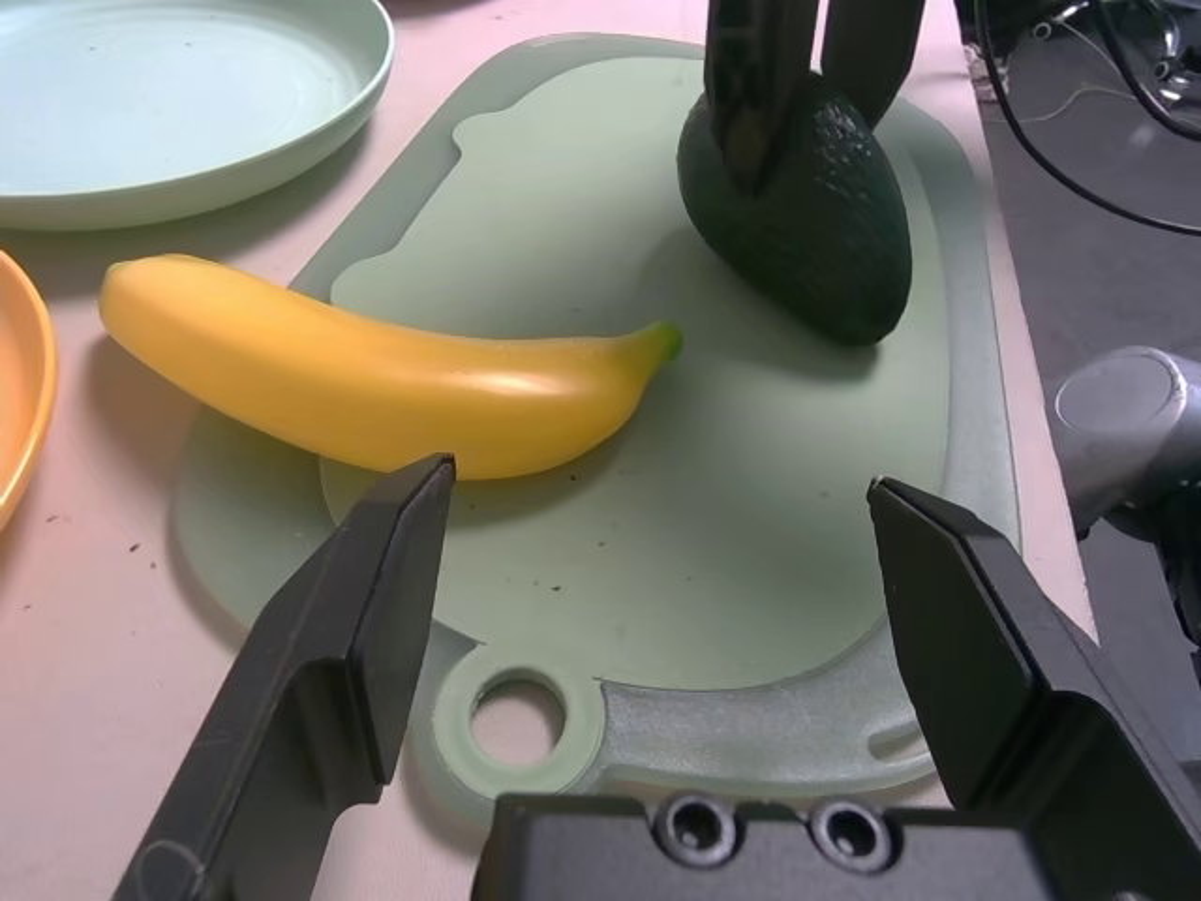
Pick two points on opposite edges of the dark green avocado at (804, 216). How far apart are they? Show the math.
Actual span ≈ 5.9 cm
Edge pixels: (703, 237), (902, 196)
Span in the image = sqrt((902 - 703)^2 + (237 - 196)^2) = 203 px
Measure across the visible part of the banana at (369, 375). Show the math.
Actual span ≈ 13.0 cm
Edge pixels: (117, 340), (634, 412)
Span in the image = sqrt((634 - 117)^2 + (412 - 340)^2) = 522 px
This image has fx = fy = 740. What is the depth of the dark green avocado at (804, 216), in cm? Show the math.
Depth = focal length * actual span / span in the image = 740 * 5.9 / 203 = 21.5 cm
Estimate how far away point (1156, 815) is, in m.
0.068
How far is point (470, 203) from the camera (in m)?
0.260
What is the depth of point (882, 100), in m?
0.250
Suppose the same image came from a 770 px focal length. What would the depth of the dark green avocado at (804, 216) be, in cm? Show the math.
Depth = focal length * actual span / span in the image = 770 * 5.9 / 203 = 22.4 cm
